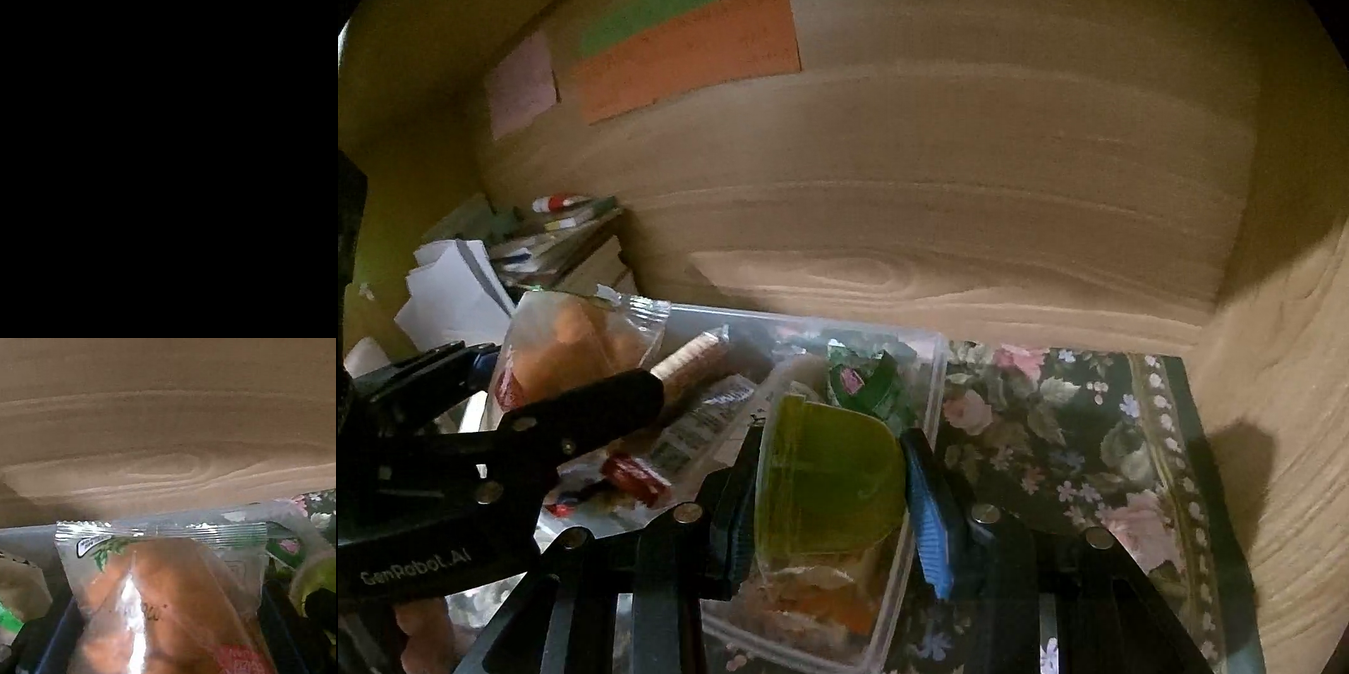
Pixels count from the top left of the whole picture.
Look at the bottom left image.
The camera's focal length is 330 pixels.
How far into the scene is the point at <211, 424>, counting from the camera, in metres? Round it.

0.28 m

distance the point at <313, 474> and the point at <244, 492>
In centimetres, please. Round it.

9 cm

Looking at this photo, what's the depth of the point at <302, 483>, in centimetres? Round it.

35 cm

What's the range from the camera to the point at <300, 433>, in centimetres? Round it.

31 cm

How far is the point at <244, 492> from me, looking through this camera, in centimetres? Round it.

33 cm

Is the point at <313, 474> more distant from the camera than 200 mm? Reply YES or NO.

YES

